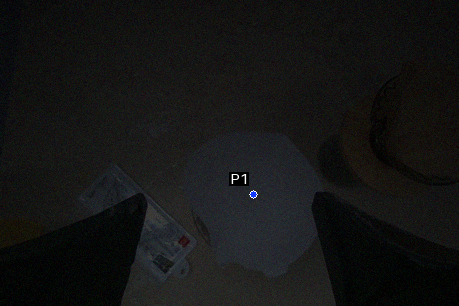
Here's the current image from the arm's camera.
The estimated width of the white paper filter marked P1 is 92 millimeters.
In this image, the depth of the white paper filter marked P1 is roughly 220 millimeters.
